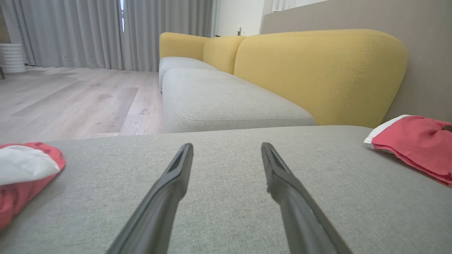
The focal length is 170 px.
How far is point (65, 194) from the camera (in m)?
0.162
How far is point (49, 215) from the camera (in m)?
0.140
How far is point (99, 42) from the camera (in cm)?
277.2
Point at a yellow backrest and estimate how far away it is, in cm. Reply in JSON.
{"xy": [333, 70], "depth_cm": 66.0}
